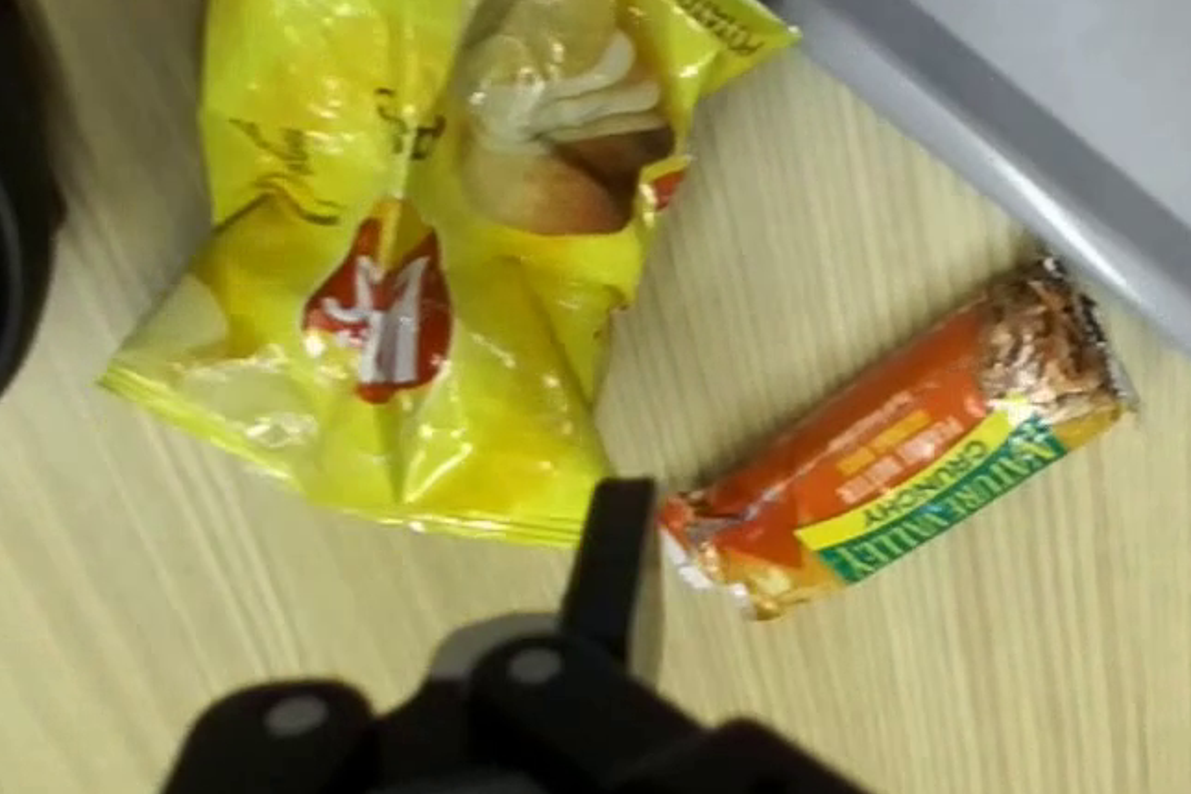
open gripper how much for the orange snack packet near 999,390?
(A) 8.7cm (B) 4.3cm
B
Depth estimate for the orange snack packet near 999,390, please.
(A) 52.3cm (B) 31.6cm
B
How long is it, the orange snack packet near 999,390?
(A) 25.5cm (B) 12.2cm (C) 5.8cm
B
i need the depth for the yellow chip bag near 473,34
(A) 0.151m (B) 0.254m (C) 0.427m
B
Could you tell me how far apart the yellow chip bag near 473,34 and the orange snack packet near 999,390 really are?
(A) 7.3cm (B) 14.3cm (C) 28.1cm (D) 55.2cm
B
